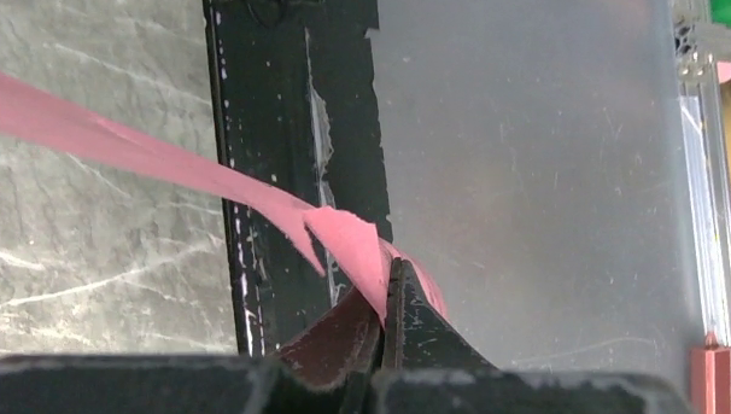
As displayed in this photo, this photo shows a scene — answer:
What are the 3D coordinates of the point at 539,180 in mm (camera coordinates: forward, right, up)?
(472, 163, 25)

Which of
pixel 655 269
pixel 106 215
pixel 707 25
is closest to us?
pixel 106 215

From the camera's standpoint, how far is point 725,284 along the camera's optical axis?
1.912 ft

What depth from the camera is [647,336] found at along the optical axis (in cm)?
52.1

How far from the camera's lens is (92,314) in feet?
1.08

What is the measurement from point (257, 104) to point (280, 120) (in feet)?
0.06

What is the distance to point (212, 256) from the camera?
0.36 metres

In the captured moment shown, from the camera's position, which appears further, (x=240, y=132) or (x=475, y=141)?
(x=475, y=141)

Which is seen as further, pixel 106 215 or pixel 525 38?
pixel 525 38

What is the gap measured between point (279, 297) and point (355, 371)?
30.6 cm

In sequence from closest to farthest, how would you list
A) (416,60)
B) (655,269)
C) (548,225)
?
1. (416,60)
2. (548,225)
3. (655,269)

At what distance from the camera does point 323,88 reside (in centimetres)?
39.0

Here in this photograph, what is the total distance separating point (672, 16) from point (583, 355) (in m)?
0.40

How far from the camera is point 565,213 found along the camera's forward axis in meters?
0.48

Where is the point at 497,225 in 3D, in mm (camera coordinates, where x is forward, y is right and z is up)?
(449, 116, -16)

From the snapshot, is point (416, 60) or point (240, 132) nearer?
point (240, 132)

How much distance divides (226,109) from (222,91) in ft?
0.04

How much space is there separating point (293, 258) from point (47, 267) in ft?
0.48

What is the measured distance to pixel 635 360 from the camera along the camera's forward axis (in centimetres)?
51.0

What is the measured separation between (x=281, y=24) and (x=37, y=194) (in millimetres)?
190

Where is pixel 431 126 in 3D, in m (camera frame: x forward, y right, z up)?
(0.427, 0.055, 0.067)

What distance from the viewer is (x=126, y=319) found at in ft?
1.10

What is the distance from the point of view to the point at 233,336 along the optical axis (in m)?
0.36
